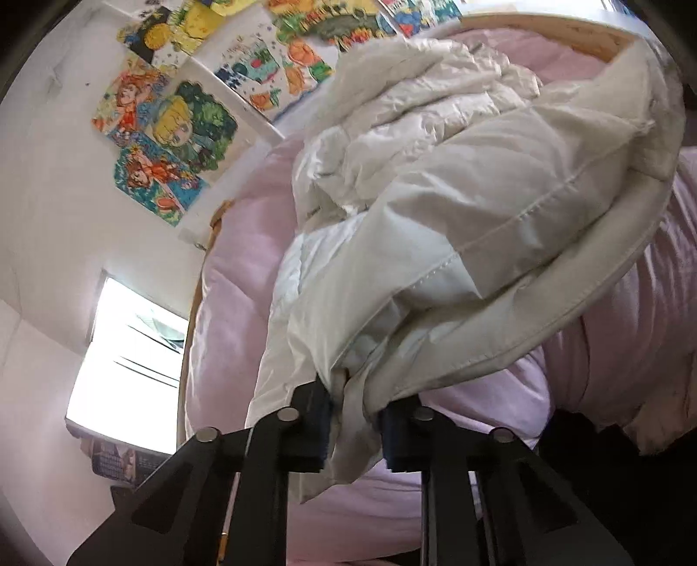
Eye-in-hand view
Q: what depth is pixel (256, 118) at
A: Close to 27 inches.
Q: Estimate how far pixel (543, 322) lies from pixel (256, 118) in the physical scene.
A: approx 36 inches
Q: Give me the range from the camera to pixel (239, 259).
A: Looks like 16 inches.
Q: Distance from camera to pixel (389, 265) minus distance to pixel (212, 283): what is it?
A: Estimated -13 inches.
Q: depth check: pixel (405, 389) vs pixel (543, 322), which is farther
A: That's pixel (405, 389).
